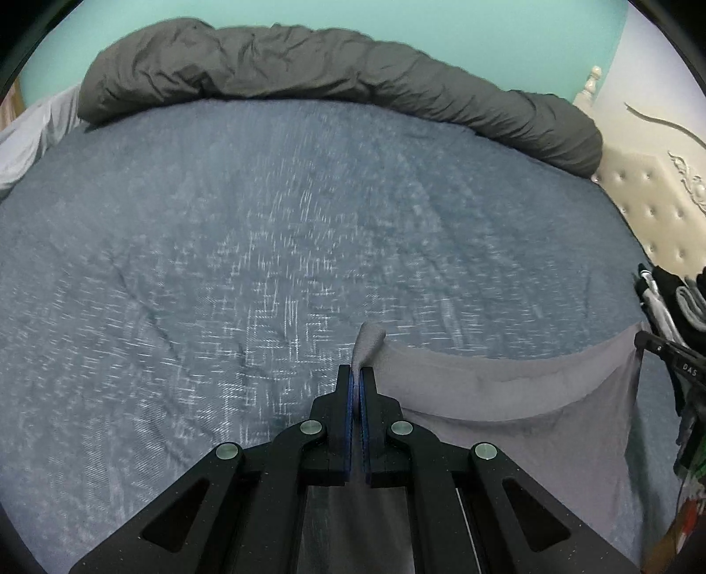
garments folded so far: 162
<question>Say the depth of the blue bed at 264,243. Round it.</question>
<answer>9 in.</answer>
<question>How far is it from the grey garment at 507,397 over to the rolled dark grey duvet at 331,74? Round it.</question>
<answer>26 in.</answer>
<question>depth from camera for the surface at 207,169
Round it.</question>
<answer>11 in.</answer>
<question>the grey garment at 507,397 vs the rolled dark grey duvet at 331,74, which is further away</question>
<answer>The rolled dark grey duvet.</answer>
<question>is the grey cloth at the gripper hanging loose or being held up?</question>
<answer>it's being held up by its top edge.</answer>
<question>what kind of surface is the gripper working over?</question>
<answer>a bed with a blue-grey cover</answer>
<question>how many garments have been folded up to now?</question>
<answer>162 garments</answer>
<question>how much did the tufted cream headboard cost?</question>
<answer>can't tell the price of the headboard from a photo.</answer>
